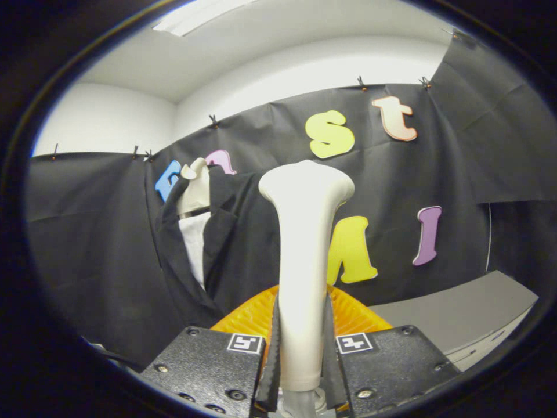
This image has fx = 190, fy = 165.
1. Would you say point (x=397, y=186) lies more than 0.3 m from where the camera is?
Yes.
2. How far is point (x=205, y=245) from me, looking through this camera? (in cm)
Point (x=205, y=245) sits about 34.3 cm away.
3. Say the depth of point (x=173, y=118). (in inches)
Estimated at 69.4 in.
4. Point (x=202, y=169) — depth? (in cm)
I'd say 43.3 cm.
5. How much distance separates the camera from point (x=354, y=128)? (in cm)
Around 68.3 cm.
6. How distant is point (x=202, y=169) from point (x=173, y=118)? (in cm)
roughly 211.1 cm
